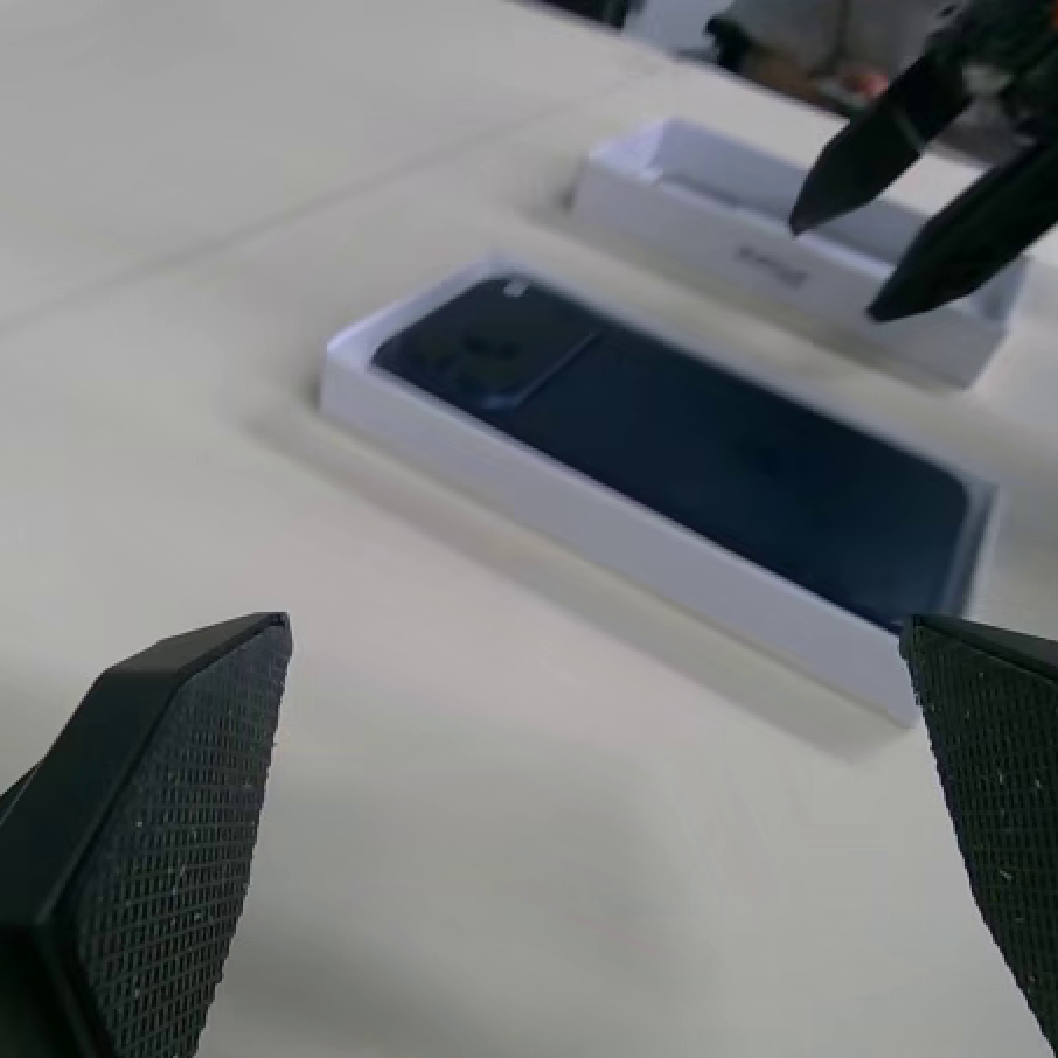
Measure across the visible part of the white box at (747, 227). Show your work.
Actual size ≈ 17.6 cm
Endpoints: (587, 163), (1006, 330)
Apparent size = sqrt((1006 - 587)^2 + (330 - 163)^2) = 451 px
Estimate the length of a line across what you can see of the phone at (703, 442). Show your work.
Actual size ≈ 15.8 cm
Endpoints: (438, 309), (971, 576)
Apparent size = sqrt((971 - 438)^2 + (576 - 309)^2) = 596 px
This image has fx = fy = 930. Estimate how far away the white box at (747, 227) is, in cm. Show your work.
Distance from the camera = focal length * actual size / apparent size = 930 * 17.6 / 451 = 36.3 cm
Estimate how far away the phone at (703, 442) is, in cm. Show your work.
Distance from the camera = focal length * actual size / apparent size = 930 * 15.8 / 596 = 24.7 cm
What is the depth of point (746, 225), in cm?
36.0
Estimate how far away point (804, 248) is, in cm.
35.4
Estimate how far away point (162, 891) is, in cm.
6.7
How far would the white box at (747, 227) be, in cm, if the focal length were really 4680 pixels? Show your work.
Distance from the camera = focal length * actual size / apparent size = 4680 * 17.6 / 451 = 182.6 cm
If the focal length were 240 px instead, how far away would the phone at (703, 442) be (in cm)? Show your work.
Distance from the camera = focal length * actual size / apparent size = 240 * 15.8 / 596 = 6.4 cm
